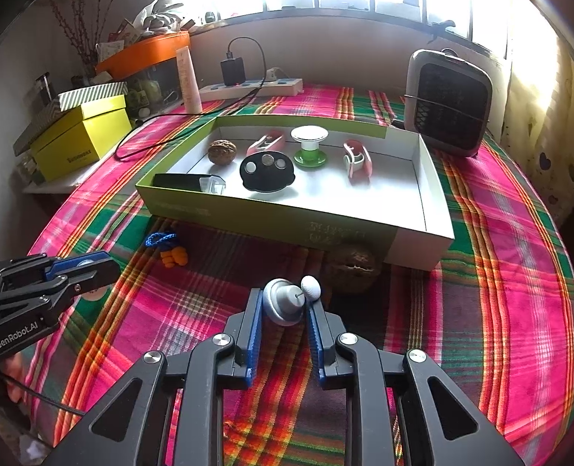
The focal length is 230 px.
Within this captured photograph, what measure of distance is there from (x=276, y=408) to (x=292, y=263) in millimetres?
90

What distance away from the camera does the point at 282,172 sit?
188mm

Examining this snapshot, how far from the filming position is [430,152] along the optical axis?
235 mm

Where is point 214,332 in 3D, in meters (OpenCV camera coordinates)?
(-0.042, 0.058, 0.120)

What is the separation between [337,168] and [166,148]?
24.9 cm

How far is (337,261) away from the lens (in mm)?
123

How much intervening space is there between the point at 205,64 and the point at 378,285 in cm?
71.5

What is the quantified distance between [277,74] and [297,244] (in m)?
0.476

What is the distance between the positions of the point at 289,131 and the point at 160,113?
1.446 ft

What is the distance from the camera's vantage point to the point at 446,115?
0.203 metres

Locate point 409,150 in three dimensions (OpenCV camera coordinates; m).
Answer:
(0.134, -0.091, 0.212)

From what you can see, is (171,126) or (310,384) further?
(171,126)

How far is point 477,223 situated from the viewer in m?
0.159

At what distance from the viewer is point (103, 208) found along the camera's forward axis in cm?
21.4

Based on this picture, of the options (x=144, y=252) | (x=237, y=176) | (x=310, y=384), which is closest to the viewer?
(x=310, y=384)

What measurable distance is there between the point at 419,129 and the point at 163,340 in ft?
1.123

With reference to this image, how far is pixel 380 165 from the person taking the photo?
8.44 inches

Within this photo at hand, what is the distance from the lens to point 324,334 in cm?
8.2

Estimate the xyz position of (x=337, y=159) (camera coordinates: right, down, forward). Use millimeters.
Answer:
(52, -76, 223)

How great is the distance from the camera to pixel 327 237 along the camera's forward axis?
139 mm

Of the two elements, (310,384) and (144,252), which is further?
(144,252)

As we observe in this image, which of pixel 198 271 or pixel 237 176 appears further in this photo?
pixel 237 176

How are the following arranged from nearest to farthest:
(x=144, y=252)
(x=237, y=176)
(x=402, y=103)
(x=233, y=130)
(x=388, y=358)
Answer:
(x=388, y=358), (x=144, y=252), (x=237, y=176), (x=233, y=130), (x=402, y=103)
